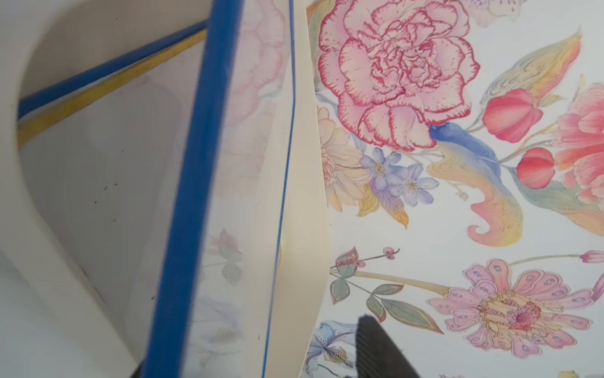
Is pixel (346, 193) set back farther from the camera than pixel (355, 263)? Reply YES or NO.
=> NO
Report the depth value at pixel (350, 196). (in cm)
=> 38.0 centimetres
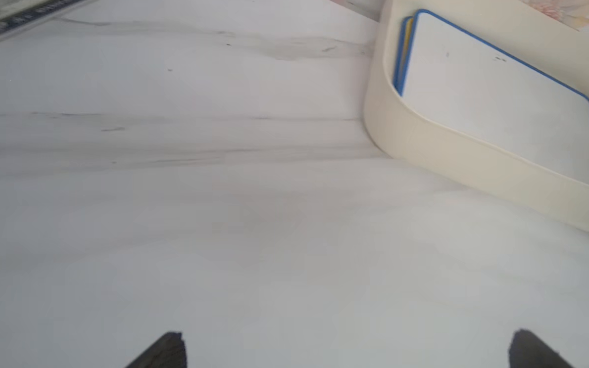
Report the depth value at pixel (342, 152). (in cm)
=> 31.9 centimetres
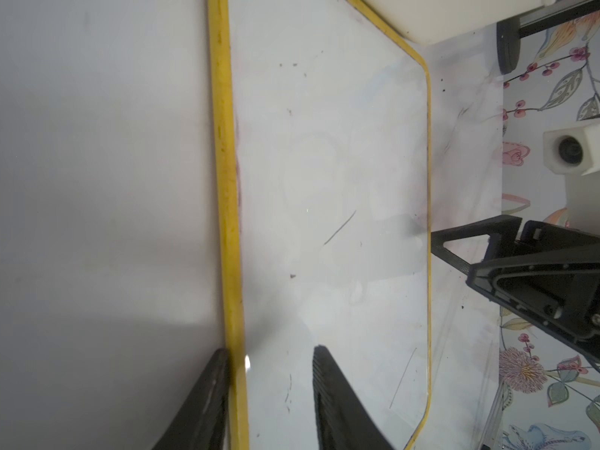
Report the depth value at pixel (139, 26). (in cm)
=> 6.7 centimetres
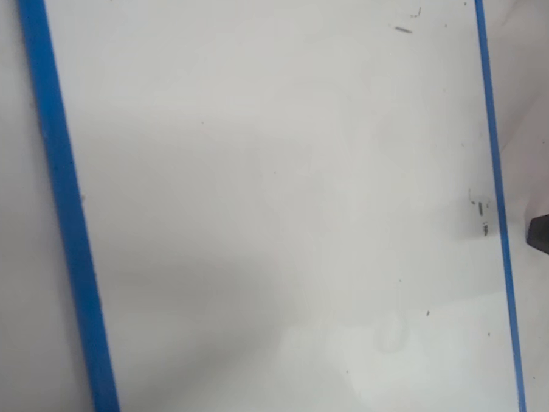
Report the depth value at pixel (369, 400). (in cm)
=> 15.4 centimetres
